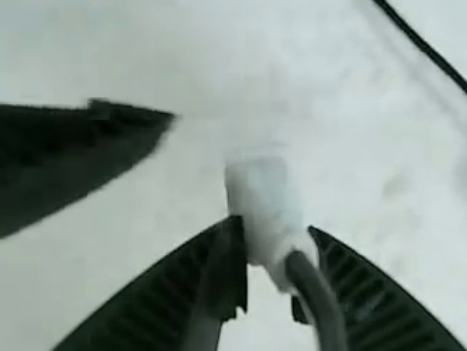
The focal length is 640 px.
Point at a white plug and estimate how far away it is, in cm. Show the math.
Position in the image: (262, 198)
Edges: (245, 232), (301, 210)
Apparent span = sqrt((301 - 245)^2 + (232 - 210)^2) = 60 px
Real span: about 1.3 cm
Distance = focal length * real span / apparent span = 640 * 1.3 / 60 = 13.9 cm
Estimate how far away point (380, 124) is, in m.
0.271
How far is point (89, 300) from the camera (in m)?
0.248
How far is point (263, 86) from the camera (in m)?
0.276
